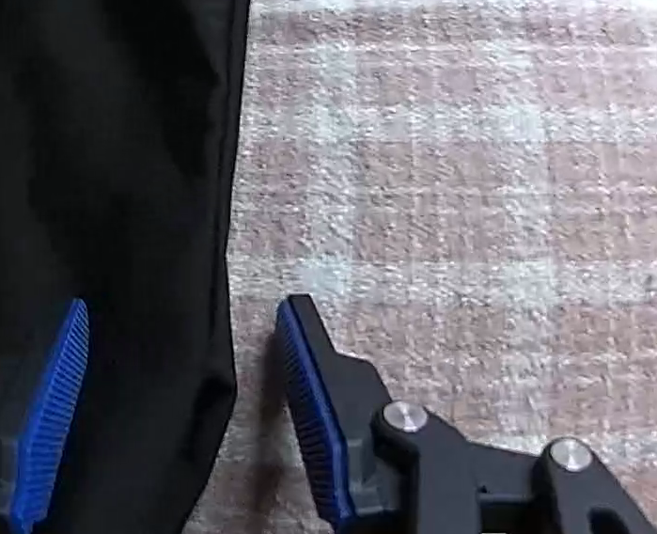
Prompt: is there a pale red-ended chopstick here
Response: no

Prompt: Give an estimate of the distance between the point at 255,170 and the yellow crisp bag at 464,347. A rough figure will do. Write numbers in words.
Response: not in view

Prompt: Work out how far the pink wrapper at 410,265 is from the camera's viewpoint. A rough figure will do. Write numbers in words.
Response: pink wrapper not found

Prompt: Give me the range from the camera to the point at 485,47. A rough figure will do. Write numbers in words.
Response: one hundred thirty-three millimetres

